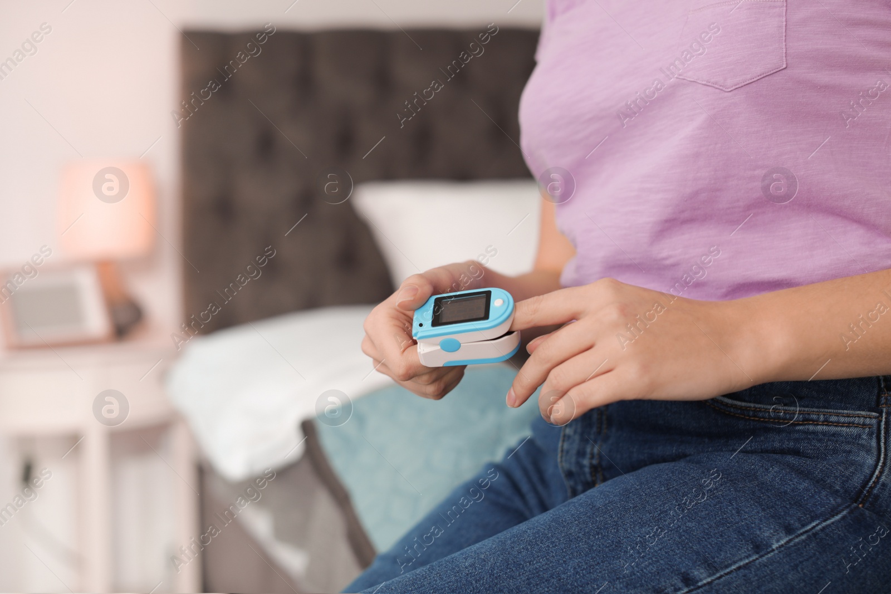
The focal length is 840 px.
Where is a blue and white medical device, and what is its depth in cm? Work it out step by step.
Location: (465, 328)
Edges: (412, 335), (512, 320)
Size in pixels = sqrt((512 - 412)^2 + (335 - 320)^2) = 101 px
Actual size: about 6.1 cm
Depth = focal length * actual size / size in pixels = 840 * 6.1 / 101 = 50.7 cm
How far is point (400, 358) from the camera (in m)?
0.52
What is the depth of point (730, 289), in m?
0.55
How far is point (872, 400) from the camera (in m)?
0.49
